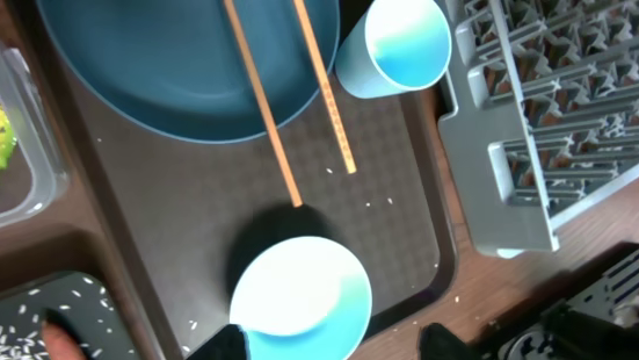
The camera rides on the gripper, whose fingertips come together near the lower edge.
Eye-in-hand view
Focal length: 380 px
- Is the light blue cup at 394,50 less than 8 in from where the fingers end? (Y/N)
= N
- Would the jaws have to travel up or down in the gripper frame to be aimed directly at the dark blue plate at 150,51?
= up
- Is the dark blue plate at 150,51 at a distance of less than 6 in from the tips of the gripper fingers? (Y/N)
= N
